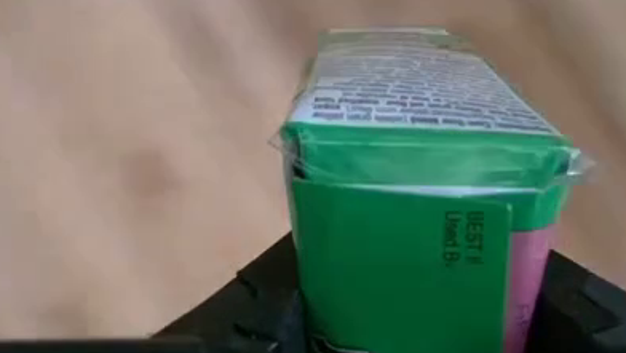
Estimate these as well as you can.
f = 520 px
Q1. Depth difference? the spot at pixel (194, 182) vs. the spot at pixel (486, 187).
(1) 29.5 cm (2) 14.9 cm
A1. 1

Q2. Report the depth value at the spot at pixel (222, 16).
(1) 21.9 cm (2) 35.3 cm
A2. 2

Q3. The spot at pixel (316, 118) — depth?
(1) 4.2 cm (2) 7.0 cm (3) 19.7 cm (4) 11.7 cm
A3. 2

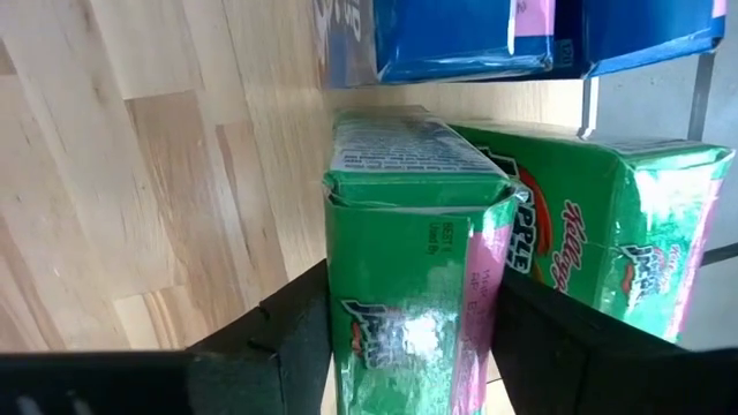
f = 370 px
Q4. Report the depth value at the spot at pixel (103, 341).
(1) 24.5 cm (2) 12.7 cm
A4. 1

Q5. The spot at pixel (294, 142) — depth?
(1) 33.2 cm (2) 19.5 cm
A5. 2

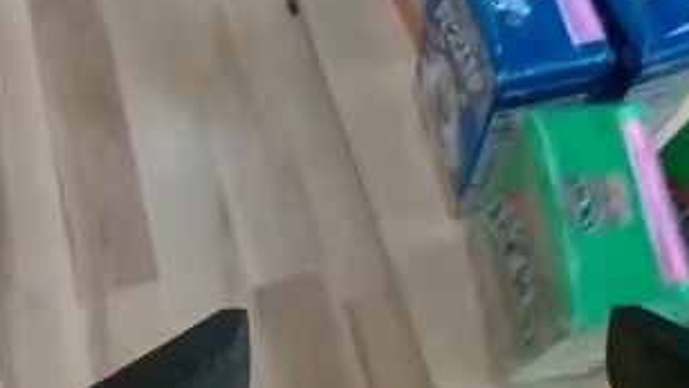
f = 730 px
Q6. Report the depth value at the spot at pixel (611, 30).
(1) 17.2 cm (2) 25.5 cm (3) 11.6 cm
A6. 2

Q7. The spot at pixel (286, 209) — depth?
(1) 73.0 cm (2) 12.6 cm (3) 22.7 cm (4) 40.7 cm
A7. 4

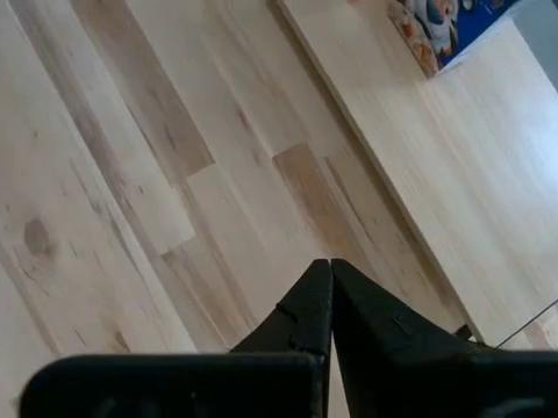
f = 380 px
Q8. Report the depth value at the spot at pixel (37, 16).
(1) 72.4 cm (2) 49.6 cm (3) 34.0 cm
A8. 3

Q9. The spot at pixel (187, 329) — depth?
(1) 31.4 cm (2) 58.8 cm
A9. 1

